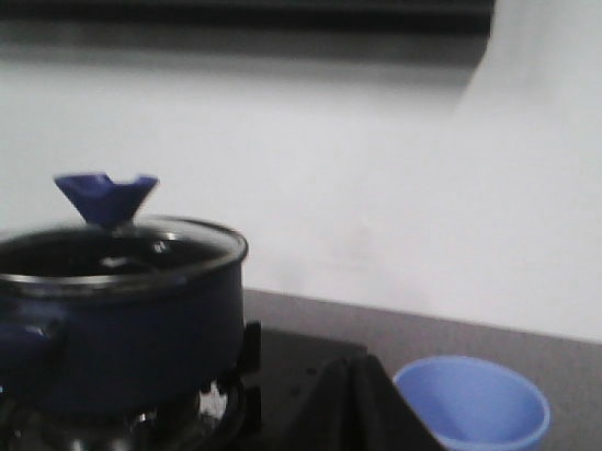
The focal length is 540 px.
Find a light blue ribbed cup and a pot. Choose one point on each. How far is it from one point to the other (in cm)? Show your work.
Light blue ribbed cup: at (488, 415), depth: about 32.0 cm
Pot: at (123, 309), depth: about 30.2 cm
Gap in the image plane: about 21.9 cm
Depth gap = 32.0 - 30.2 = 1.8 cm
Straight-line distance = sqrt(gap in the image plane^2 + depth gap^2) = sqrt(21.9^2 + 1.8^2) = 22.0 cm
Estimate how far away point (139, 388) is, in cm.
32.1
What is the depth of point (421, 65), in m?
0.551
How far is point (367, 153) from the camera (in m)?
0.591
